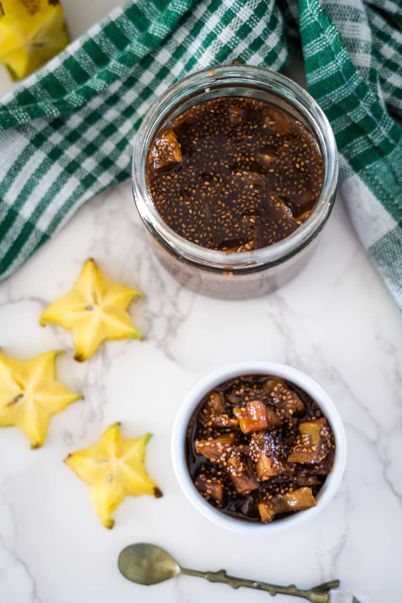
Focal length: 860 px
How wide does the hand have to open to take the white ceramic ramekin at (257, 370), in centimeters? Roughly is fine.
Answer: 8 centimeters.
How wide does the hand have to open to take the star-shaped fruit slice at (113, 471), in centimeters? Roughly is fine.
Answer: 5 centimeters.
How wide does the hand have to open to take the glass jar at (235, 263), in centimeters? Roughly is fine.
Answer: 9 centimeters.
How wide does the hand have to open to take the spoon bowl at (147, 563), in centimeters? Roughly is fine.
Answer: 2 centimeters.
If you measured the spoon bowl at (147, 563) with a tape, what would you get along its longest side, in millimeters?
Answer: 30 millimeters.
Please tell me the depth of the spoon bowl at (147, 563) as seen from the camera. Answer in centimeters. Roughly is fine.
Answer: 41 centimeters.
